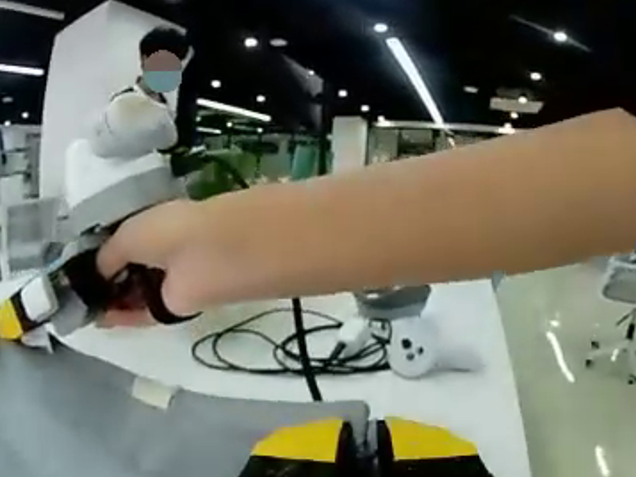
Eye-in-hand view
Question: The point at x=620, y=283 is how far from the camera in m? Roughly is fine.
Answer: around 1.8 m

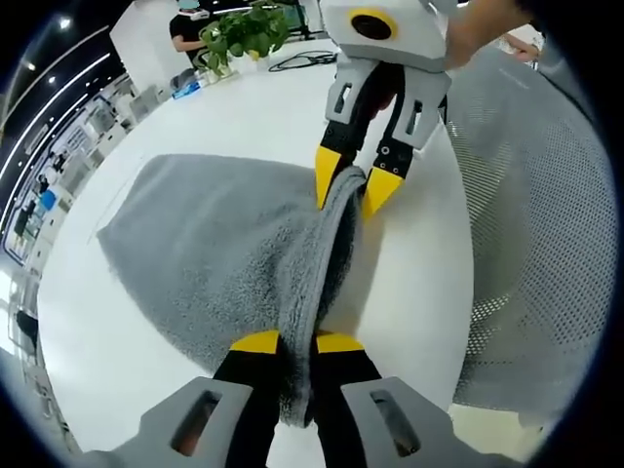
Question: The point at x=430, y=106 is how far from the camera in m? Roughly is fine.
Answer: around 0.1 m

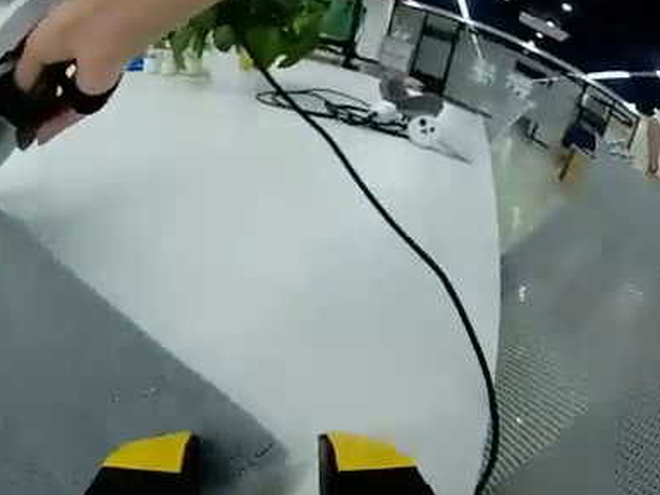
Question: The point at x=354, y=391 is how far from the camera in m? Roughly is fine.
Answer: around 0.2 m

